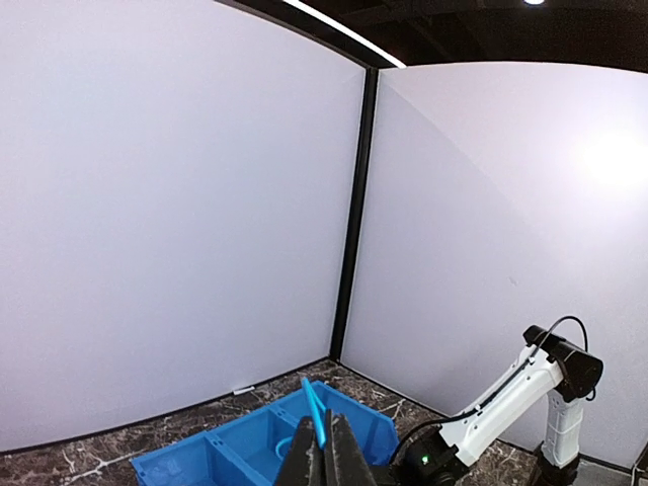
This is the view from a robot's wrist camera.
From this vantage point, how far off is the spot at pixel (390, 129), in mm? About 976 millimetres.
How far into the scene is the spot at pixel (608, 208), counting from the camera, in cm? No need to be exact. About 57 centimetres.
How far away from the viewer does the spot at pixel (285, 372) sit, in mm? About 1006 millimetres.
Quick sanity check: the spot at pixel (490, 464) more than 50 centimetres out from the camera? Yes.
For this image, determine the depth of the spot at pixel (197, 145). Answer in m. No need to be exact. About 0.67 metres.
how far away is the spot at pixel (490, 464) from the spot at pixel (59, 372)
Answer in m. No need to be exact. About 0.95 metres.
